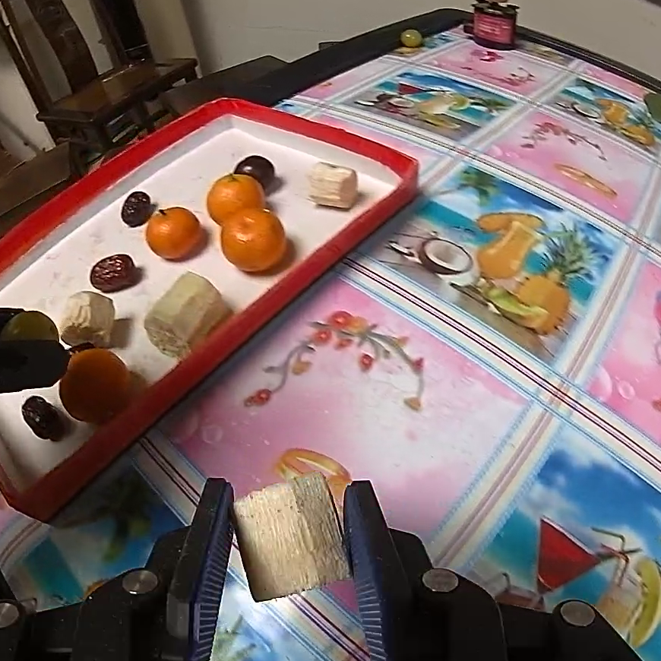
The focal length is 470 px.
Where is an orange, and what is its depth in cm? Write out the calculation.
Location: (254, 235)
Edge pixels: (220, 240), (286, 240)
Size in the image = 286 − 220 = 66 px
Actual size ≈ 3.7 cm
Distance = focal length × actual size ÷ size in the image = 470 × 3.7 ÷ 66 = 26.3 cm
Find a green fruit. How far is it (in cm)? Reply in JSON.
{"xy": [30, 325], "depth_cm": 16.9}
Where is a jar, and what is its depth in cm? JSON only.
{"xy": [494, 26], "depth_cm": 41.8}
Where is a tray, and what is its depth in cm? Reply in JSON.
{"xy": [42, 260], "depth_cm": 31.2}
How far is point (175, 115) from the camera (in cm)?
107.2
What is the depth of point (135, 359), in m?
0.243
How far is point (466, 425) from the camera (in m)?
0.201
